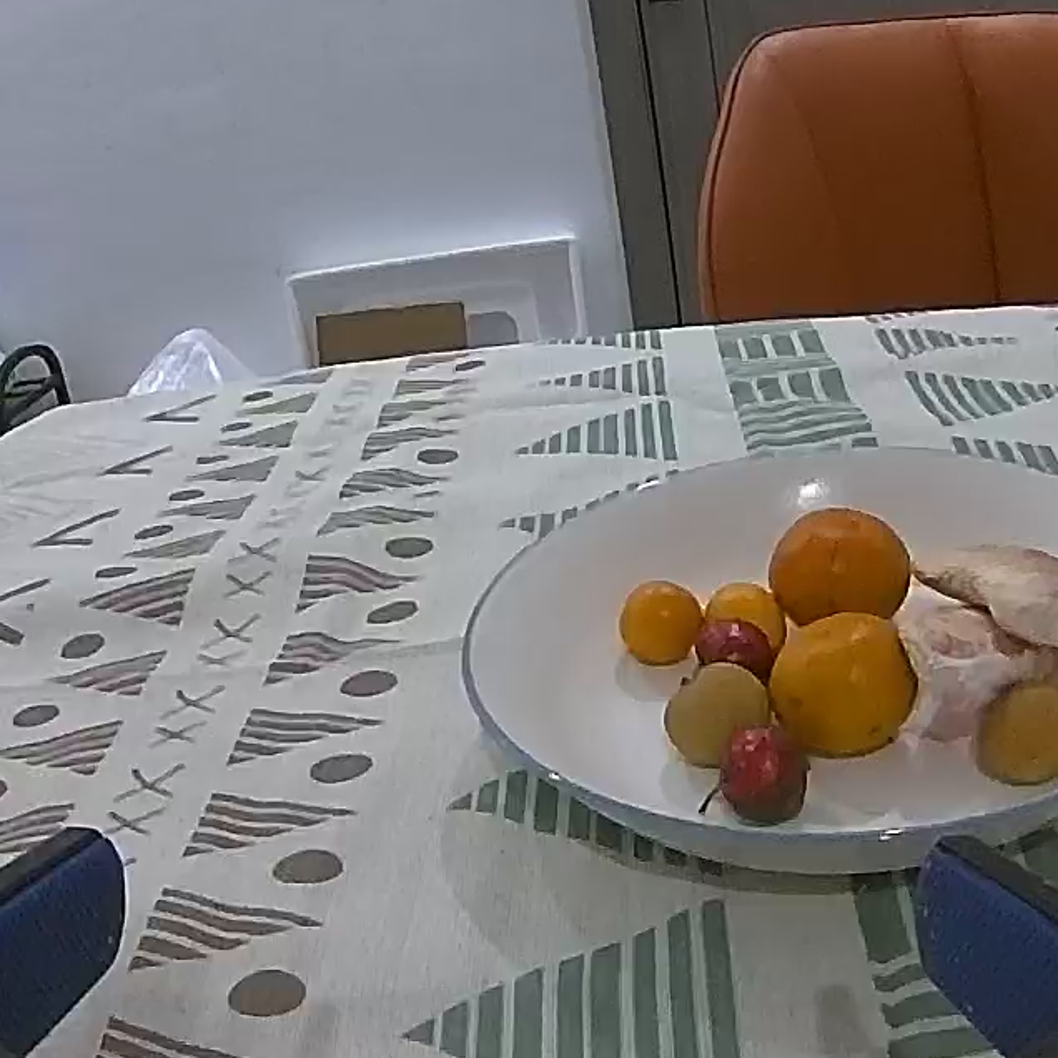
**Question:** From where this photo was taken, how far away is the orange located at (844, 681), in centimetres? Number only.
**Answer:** 30.7

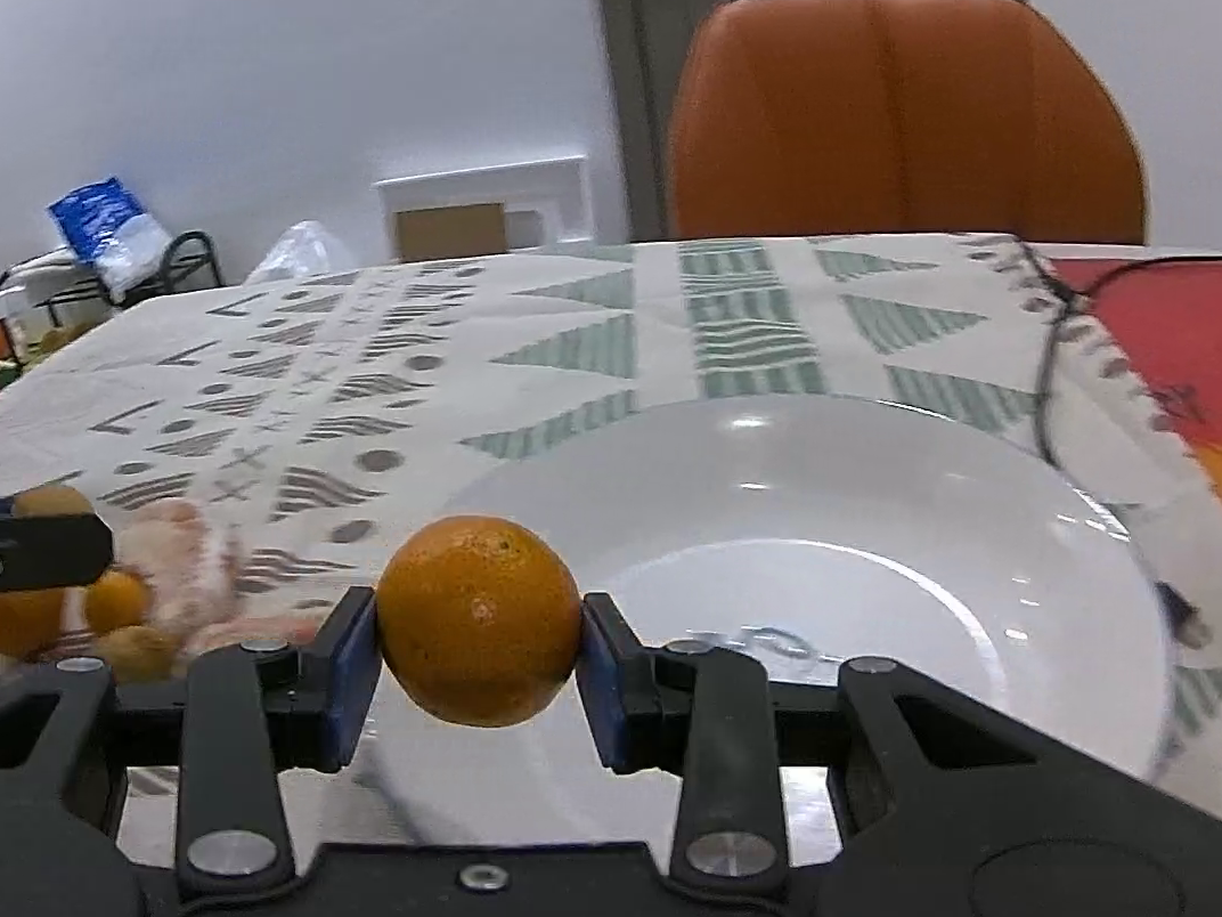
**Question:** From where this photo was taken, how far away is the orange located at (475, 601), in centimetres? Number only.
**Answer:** 11.9

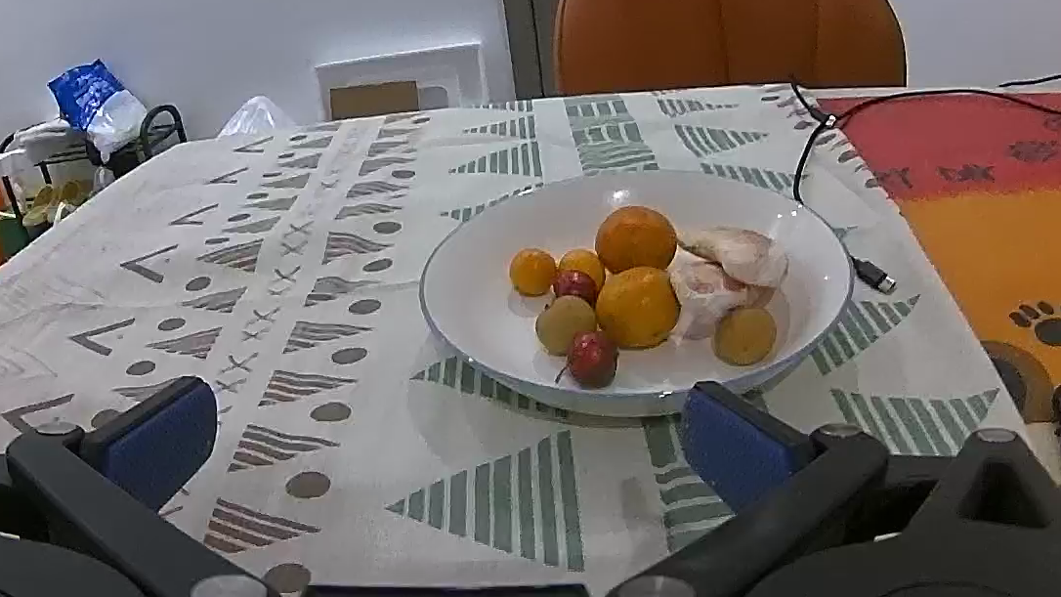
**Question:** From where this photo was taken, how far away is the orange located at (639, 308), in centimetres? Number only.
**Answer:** 31.4

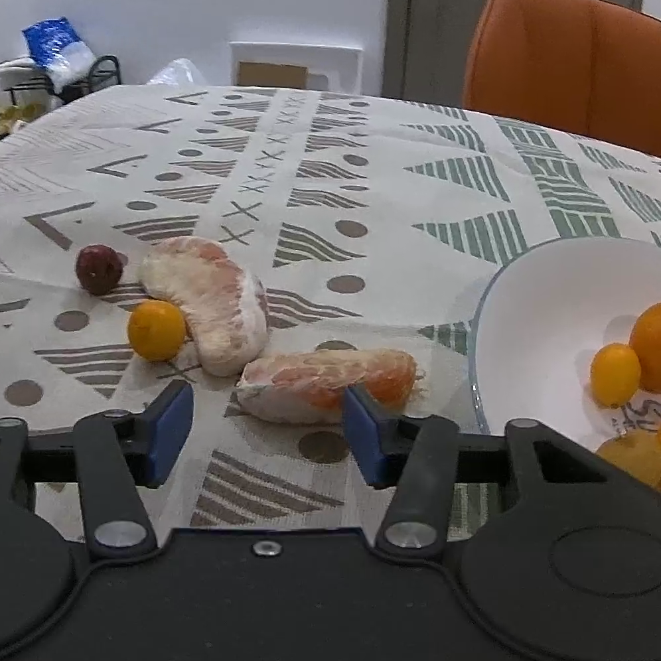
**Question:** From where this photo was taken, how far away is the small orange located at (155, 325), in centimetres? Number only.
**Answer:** 19.6

